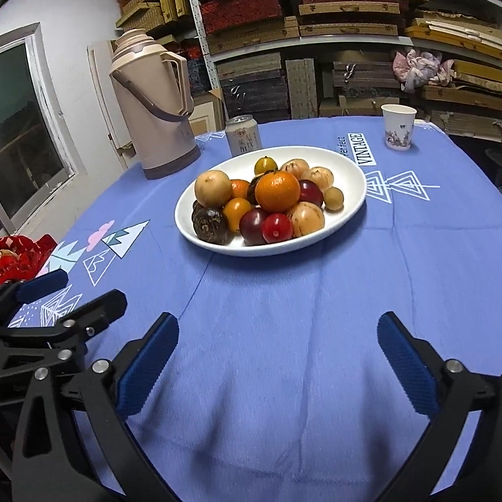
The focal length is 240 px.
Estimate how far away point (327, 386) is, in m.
0.157
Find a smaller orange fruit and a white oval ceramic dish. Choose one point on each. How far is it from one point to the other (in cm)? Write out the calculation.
Smaller orange fruit: pixel (237, 206), depth ~ 27.1 cm
White oval ceramic dish: pixel (350, 179), depth ~ 31.7 cm
Difference across the image ~ 15.3 cm
Depth difference = 31.7 - 27.1 = 4.6 cm
Distance = sqrt(difference across the image**2 + depth difference**2) = sqrt(15.3**2 + 4.6**2) = 16.0 cm
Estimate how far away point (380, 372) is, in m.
0.155
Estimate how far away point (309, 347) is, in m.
0.184
